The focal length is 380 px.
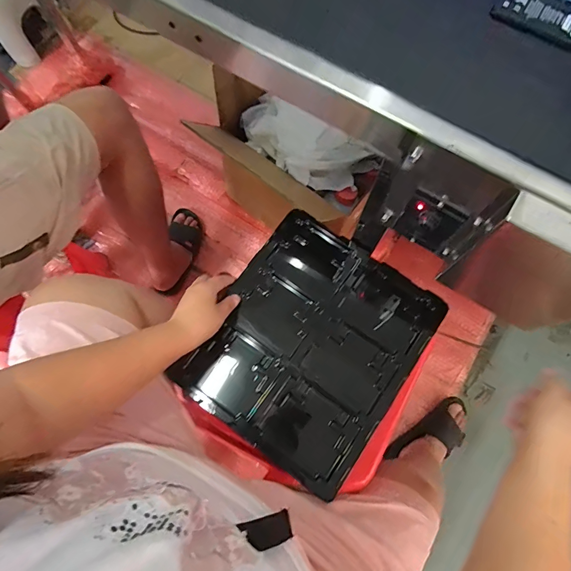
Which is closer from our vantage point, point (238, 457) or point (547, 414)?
point (547, 414)

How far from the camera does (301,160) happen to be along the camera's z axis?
80.9 cm

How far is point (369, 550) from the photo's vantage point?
1.511ft

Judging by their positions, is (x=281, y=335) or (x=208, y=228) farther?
(x=208, y=228)

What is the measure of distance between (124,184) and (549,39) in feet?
2.35

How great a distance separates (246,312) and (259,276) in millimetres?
58

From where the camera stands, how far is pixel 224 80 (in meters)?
0.81

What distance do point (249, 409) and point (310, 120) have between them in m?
0.57

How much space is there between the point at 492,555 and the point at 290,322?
339 mm

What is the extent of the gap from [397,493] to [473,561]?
0.26 metres

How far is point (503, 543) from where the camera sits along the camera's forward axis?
11.89 inches

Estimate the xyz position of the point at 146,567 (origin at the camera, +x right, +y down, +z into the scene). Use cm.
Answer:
(-6.7, 13.6, 18.4)

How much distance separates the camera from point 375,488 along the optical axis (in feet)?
1.81

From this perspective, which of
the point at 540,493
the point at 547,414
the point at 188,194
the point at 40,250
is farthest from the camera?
the point at 188,194

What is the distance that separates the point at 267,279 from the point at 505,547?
401 millimetres

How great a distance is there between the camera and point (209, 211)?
1.11m

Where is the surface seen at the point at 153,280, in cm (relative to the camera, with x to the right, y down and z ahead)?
(-35.4, -1.3, 102.0)

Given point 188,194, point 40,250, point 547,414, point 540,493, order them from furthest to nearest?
point 188,194 → point 40,250 → point 547,414 → point 540,493

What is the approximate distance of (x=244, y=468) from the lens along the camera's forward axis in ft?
1.61

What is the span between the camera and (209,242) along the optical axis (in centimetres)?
112.6

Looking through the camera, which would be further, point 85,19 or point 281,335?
point 85,19

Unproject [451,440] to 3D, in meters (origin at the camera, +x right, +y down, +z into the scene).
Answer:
(0.404, 0.377, 0.932)

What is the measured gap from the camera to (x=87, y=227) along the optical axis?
112.3 centimetres
